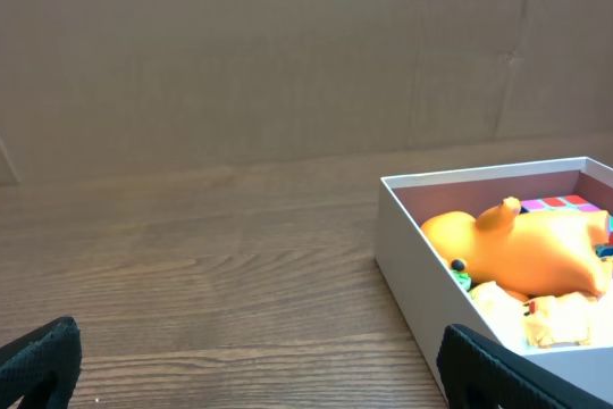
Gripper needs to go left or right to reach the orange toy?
Right
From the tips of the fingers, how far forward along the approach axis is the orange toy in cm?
15.3 cm
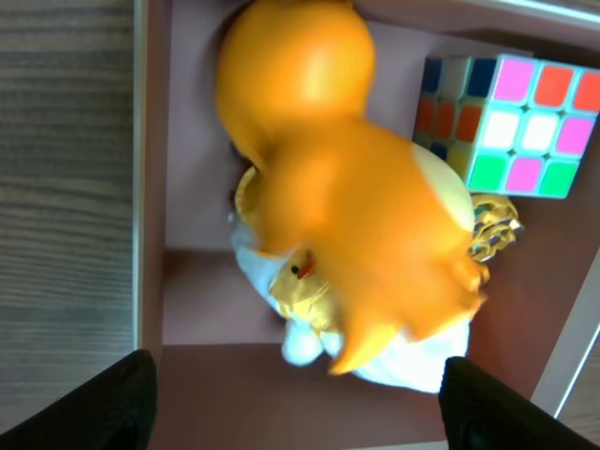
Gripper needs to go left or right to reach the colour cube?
Right
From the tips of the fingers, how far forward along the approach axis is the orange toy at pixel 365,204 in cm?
6.3 cm
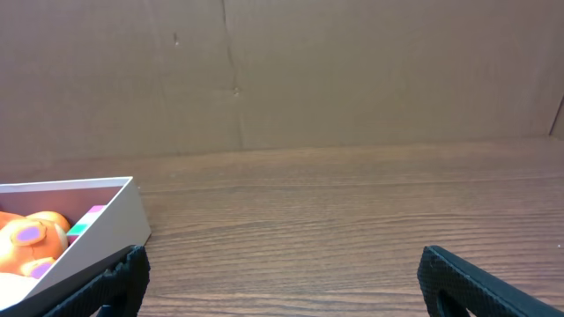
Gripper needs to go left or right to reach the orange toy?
Left
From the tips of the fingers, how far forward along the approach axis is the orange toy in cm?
14.9 cm
